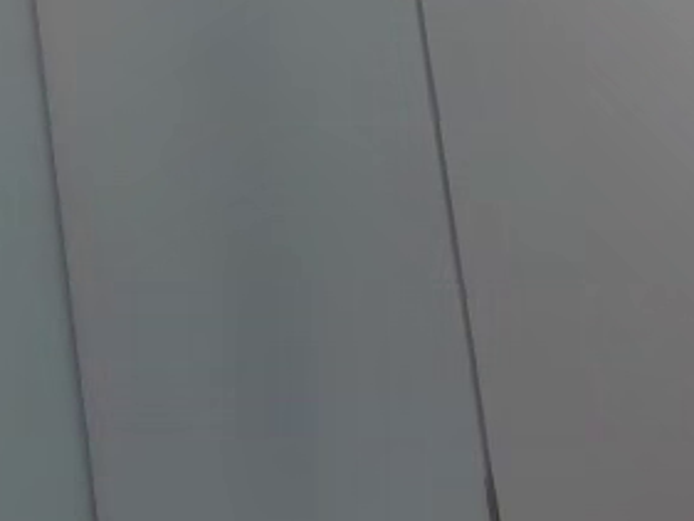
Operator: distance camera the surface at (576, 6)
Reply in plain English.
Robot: Roughly 64.8 cm from the viewpoint.
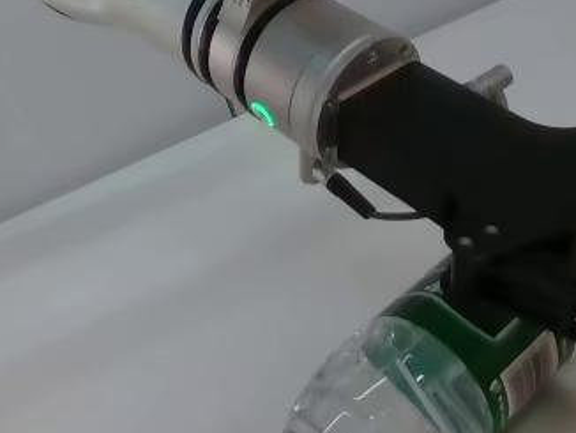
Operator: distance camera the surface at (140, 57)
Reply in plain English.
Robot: Roughly 83.7 cm from the viewpoint.
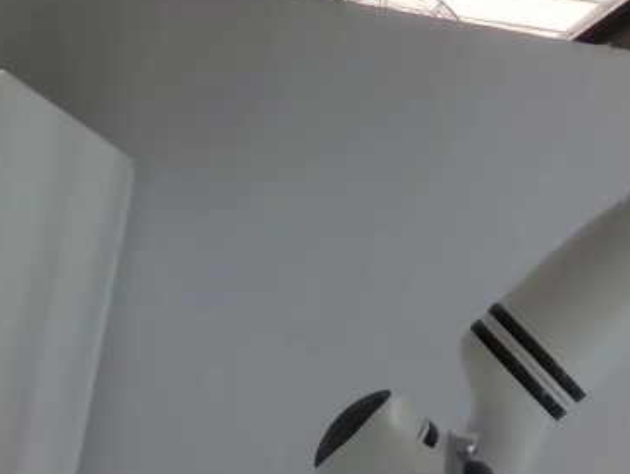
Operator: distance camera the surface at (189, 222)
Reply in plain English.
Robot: Roughly 75.4 cm from the viewpoint.
